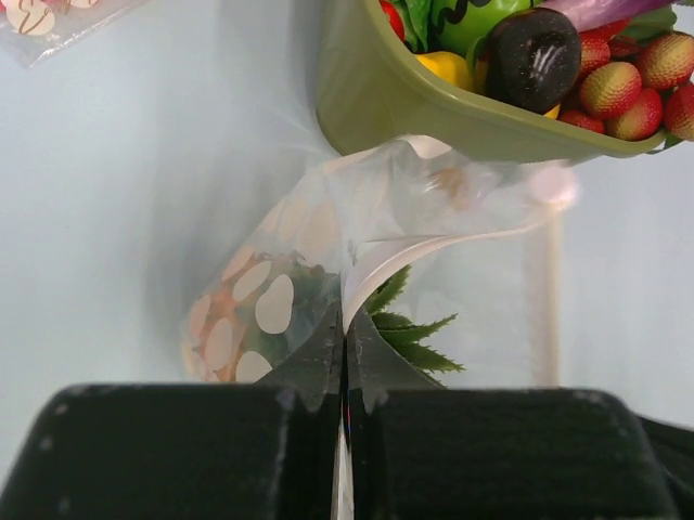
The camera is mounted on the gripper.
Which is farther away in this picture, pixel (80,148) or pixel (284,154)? pixel (284,154)
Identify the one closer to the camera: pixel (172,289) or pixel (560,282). pixel (172,289)
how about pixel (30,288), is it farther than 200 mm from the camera yes
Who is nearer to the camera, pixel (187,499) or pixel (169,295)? pixel (187,499)
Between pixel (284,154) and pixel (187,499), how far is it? 373 mm
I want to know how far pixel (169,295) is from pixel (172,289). 5 mm
